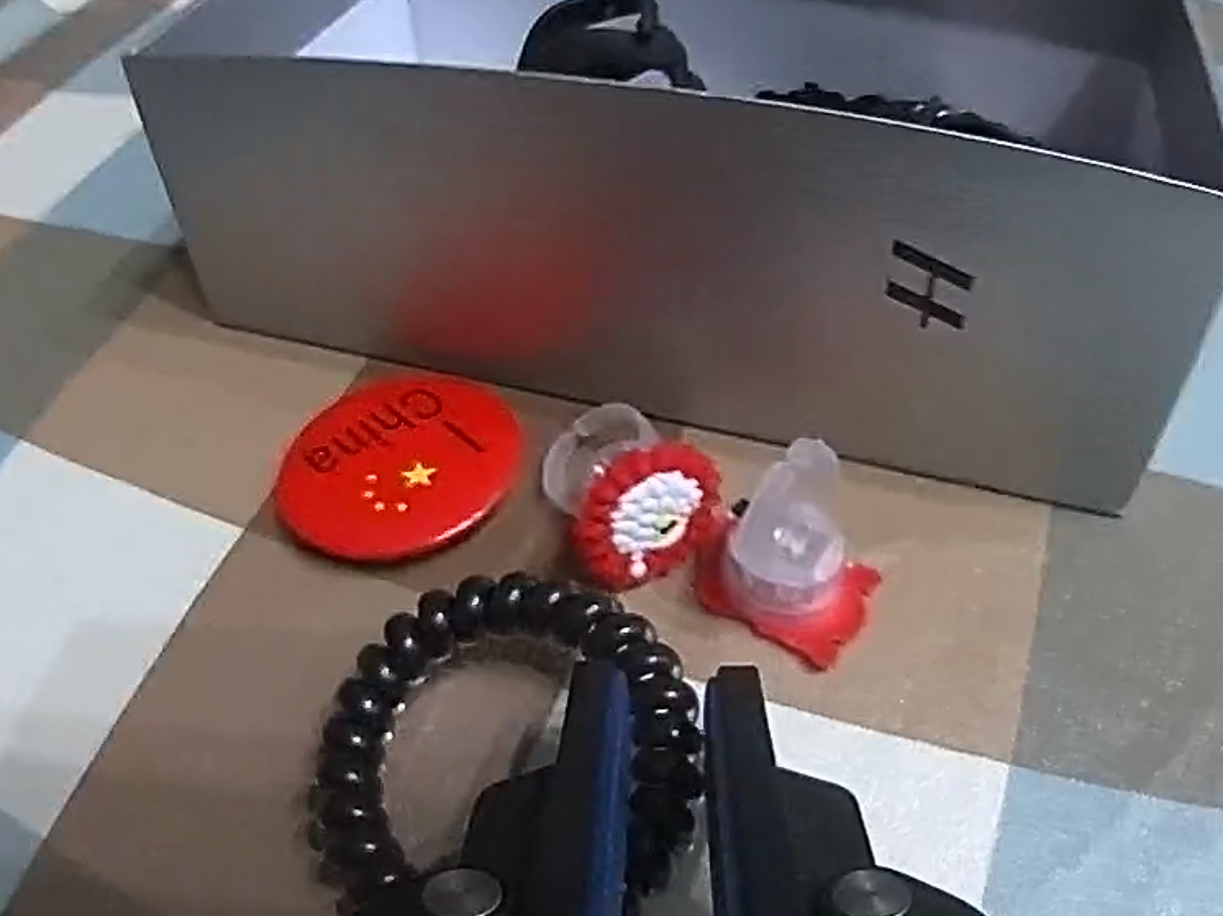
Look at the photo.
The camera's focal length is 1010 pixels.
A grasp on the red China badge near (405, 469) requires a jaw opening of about 4.3 cm.
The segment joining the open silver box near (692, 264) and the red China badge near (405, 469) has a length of 5.7 cm.
